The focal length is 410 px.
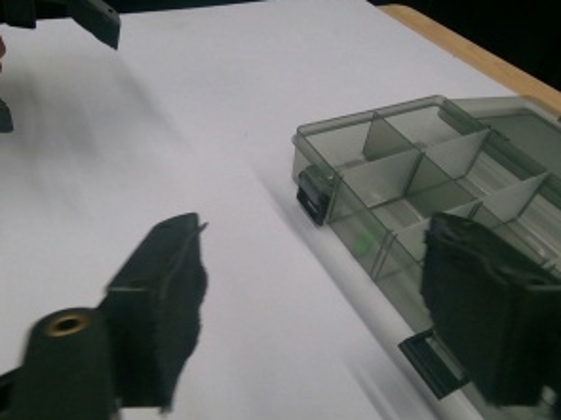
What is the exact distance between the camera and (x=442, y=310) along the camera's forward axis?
0.087 meters

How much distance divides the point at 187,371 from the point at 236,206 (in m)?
0.112

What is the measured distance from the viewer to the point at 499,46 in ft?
4.584

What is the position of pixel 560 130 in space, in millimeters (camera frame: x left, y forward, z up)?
(-247, 367, 71)

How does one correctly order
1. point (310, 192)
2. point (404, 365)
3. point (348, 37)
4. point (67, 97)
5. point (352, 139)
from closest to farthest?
point (404, 365), point (310, 192), point (352, 139), point (67, 97), point (348, 37)

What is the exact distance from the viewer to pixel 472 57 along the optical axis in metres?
0.518

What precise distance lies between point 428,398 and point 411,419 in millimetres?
14

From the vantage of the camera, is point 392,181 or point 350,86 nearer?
point 392,181

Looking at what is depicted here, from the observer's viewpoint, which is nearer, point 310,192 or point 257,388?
point 257,388

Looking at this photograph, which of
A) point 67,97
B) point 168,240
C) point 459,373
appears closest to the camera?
point 168,240

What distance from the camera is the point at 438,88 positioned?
1.351 ft

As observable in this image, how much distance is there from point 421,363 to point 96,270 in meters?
0.171

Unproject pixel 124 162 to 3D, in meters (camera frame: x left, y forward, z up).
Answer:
(0.109, 0.288, 0.033)

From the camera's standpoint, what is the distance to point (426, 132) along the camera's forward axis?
332mm

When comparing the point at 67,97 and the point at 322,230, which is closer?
the point at 322,230

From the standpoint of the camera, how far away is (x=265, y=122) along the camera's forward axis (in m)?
0.339

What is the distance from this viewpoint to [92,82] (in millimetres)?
356

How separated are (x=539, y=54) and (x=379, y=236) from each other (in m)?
1.450

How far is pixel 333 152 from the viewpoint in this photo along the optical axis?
0.296m

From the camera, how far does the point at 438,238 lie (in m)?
0.088

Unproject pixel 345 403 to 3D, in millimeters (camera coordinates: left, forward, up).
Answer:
(-30, 187, -89)

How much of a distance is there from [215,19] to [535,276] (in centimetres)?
47.8

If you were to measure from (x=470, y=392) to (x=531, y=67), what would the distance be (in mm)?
1490
